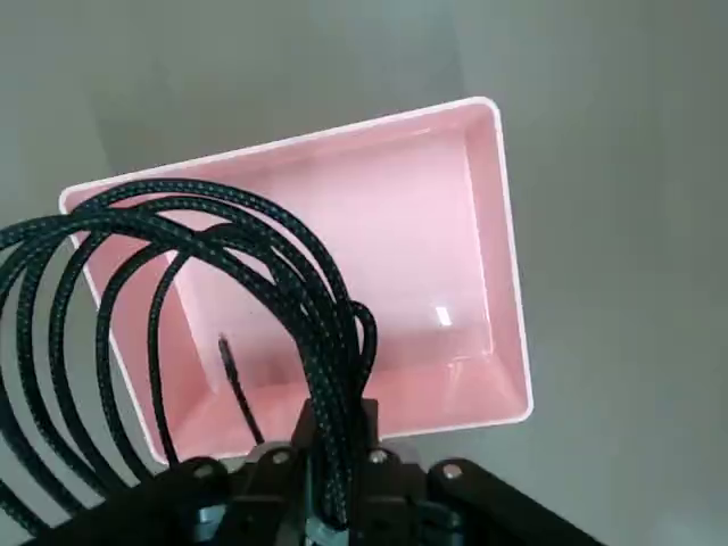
### Does the camera see the pink box near [501, 284] from a shorter distance than the point at [271, 487]? Reply YES or NO.
NO

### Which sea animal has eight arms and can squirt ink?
An octopus

### Compared to the point at [291, 291], how much farther from the lens is the point at [262, 163]? A rough figure will do.
Just about 222 millimeters.

### If I'm looking through this camera, how far away is the point at [369, 40]? A rough figure will do.
I'd say 366 millimeters.

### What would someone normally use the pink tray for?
Holding or sorting small items

### So how far away from us is the point at [336, 292] in this picture? A rough figure will do.
I'd estimate 154 millimeters.

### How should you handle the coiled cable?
Gently, without kinking or yanking it

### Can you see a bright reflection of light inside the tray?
Yes, a small one

